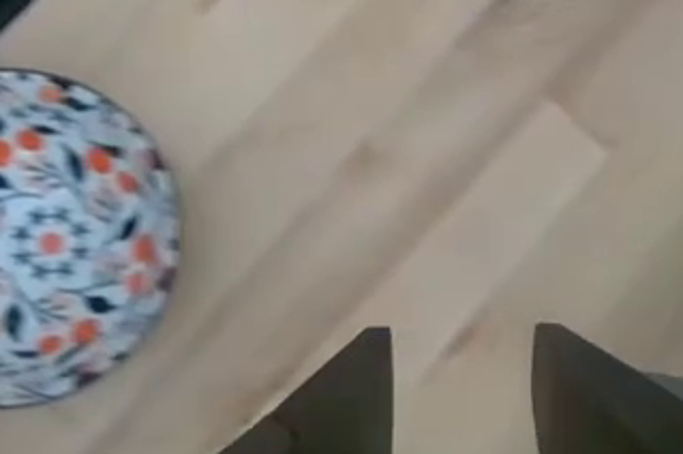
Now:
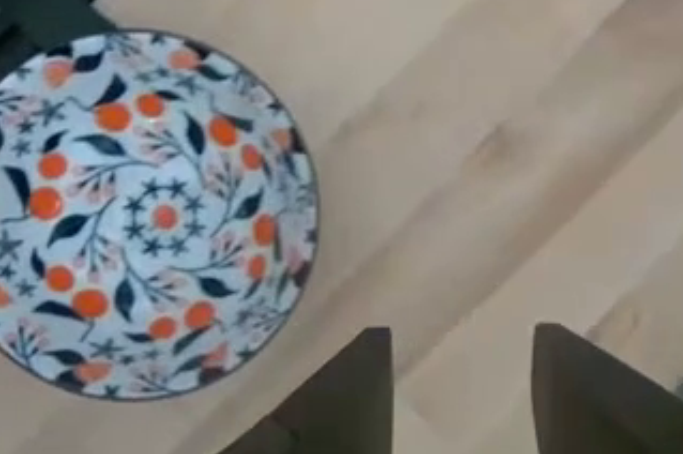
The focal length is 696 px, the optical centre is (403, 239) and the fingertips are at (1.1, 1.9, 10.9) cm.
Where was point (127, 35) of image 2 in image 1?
out of view
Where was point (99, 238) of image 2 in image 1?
out of view
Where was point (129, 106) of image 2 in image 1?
[9, 141]
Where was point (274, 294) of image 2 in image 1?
[147, 303]
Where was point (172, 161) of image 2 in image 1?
[55, 191]
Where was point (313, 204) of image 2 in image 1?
[176, 216]
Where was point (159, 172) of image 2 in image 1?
[44, 202]
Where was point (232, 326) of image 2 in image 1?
[112, 337]
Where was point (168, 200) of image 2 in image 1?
[53, 227]
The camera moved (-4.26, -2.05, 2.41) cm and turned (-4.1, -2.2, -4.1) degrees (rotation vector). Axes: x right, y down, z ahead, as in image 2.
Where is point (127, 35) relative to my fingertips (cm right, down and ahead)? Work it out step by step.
In image 1: out of view, so can't triangulate
Depth by eye ≈ 21.9 cm
Right of the camera = (x − centre x) × depth / focal length = (127 − 403) × 21.9 / 696 = -8.7 cm
Down from the camera = (y − centre y) × depth / focal length = (35 − 239) × 21.9 / 696 = -6.4 cm
Offset = (right, down, depth) − fingertips = (-8.7, -6.4, 21.9) − (1.1, 1.9, 10.9) = (-9.8, -8.3, 11.0) cm
Between the fingers? no
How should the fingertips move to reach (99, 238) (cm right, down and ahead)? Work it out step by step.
In image 1: out of view, so can't triangulate
Depth by eye ≈ 25.9 cm
Right of the camera = (x − centre x) × depth / focal length = (99 − 403) × 25.9 / 696 = -11.3 cm
Down from the camera = (y − centre y) × depth / focal length = (238 − 239) × 25.9 / 696 = 0.0 cm
Offset = (right, down, depth) − fingertips = (-11.3, 0.0, 25.9) − (1.1, 1.9, 10.9) = (-12.4, -1.9, 15.0) cm
Between the fingers? no
